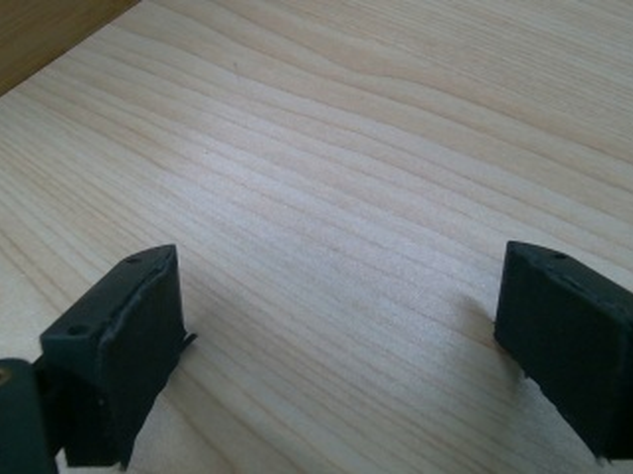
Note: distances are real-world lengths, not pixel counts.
distance from the point at (123, 399) to the point at (12, 34)? Round it. Reply in plain English. Answer: 13cm
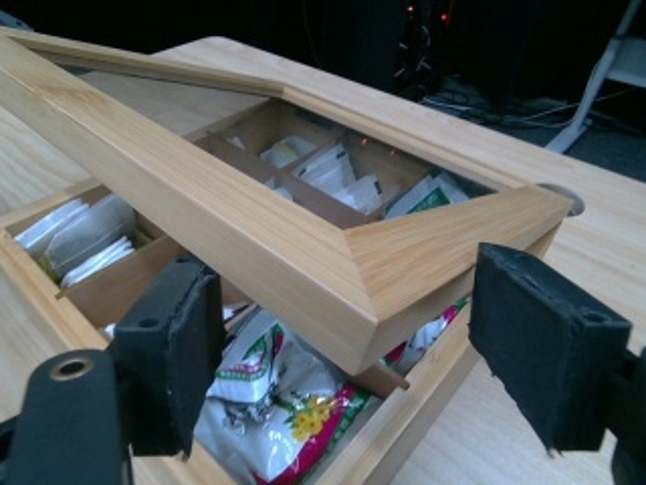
distance from the point at (231, 79) to the point at (439, 409)? Round it. Reply in plain English. Answer: 25cm
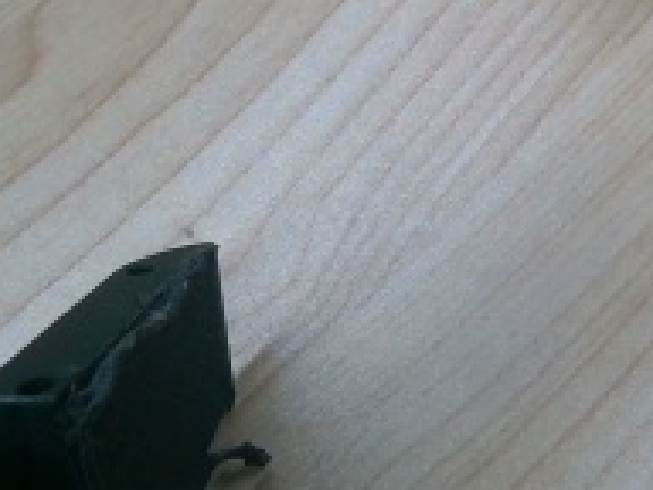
distance from the point at (630, 376) to the point at (45, 236)? Round it. Reply in plain English. Answer: 9cm
